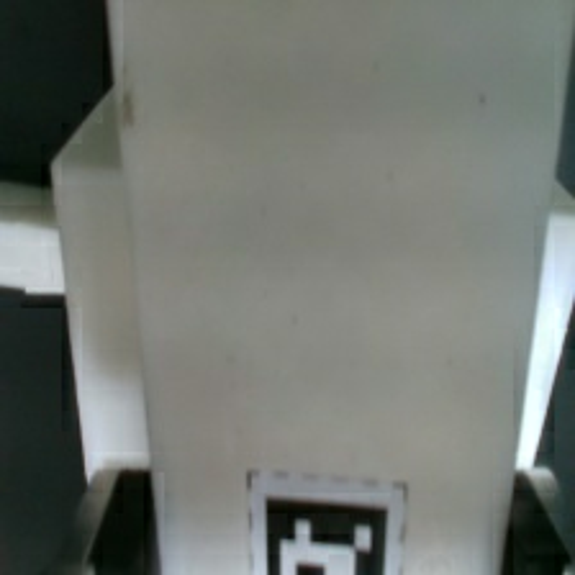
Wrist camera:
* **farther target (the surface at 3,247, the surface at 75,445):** surface at 75,445
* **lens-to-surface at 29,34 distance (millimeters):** 206
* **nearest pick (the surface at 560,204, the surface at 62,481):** surface at 560,204
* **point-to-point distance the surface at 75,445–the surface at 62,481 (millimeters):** 21
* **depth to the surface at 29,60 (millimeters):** 209
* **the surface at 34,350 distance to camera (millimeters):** 249
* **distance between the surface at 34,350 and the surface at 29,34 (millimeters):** 107
